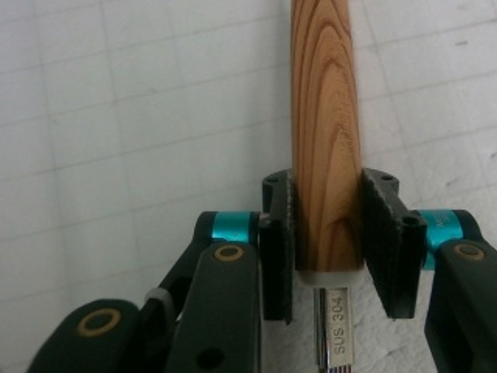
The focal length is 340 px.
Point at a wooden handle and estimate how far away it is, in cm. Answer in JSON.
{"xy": [325, 112], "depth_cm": 8.7}
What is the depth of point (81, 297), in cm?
10.7
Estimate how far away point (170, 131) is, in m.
0.12
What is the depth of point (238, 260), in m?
0.07
